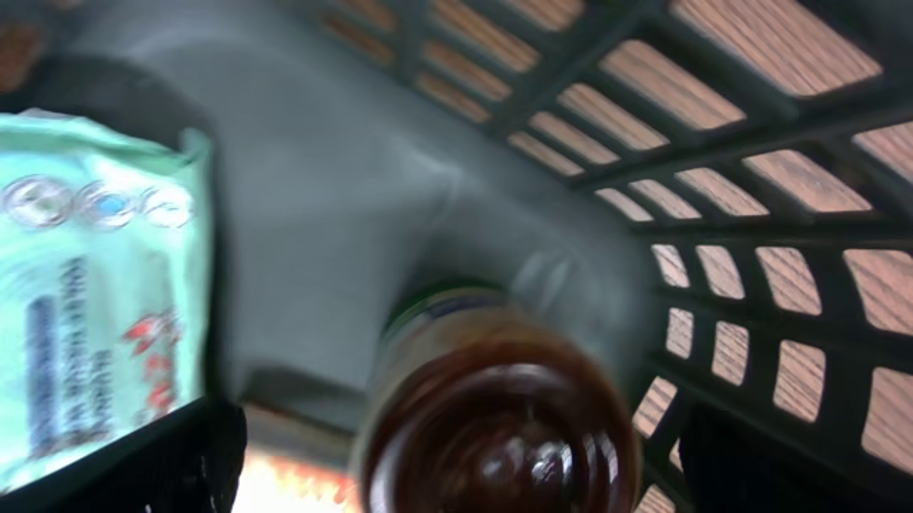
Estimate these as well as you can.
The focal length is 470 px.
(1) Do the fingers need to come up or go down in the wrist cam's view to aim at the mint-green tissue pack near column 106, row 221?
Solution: Should be up.
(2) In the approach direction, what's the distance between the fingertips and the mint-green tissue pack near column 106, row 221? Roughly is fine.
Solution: Something like 2 inches.
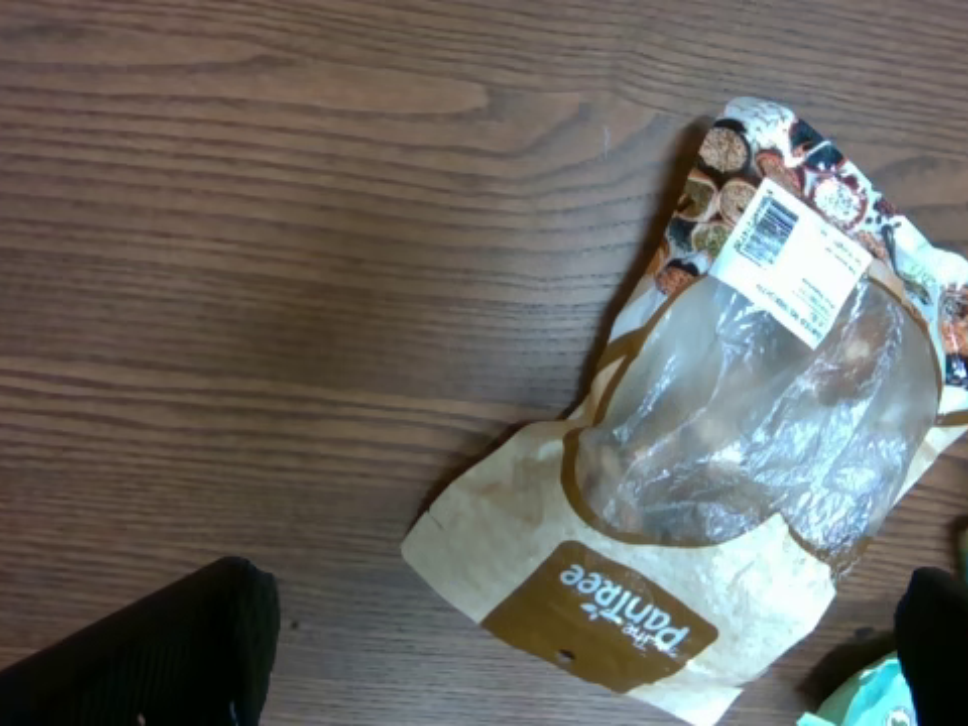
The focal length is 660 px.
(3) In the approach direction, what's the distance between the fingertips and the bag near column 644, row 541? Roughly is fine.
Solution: Something like 4 inches.
